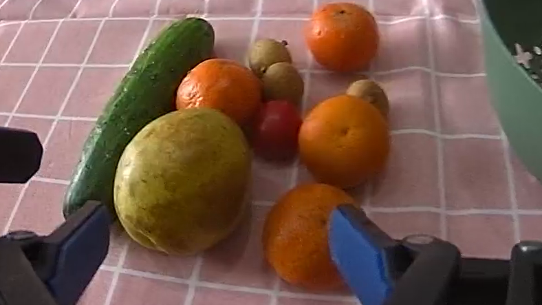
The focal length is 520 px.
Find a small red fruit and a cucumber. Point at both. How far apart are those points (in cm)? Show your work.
Small red fruit: pixel (280, 121), depth ≈ 26.4 cm
Cucumber: pixel (146, 90), depth ≈ 27.8 cm
Offset across the image ≈ 7.3 cm
Depth offset = 27.8 - 26.4 = 1.4 cm
Distance = sqrt(offset across the image^2 + depth offset^2) = sqrt(7.3^2 + 1.4^2) = 7.4 cm
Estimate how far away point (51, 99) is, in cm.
33.9
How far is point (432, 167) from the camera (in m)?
0.25
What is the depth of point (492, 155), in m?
0.25
